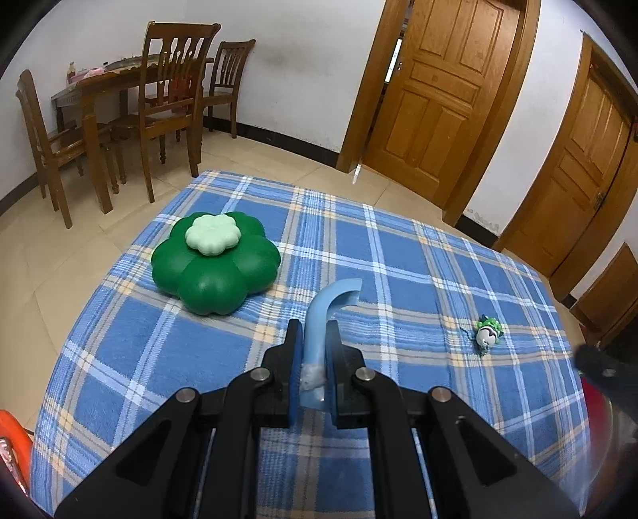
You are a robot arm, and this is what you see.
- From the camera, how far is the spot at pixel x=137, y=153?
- Close to 4.8 feet.
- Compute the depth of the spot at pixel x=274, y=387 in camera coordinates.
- It's 0.2 feet away.
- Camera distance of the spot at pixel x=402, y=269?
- Maybe 0.7 feet.
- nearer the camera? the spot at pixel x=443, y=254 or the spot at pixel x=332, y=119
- the spot at pixel x=443, y=254
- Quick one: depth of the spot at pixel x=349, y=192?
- The spot at pixel x=349, y=192 sits about 5.1 feet away.
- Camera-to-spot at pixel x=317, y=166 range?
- Looks like 5.7 feet.
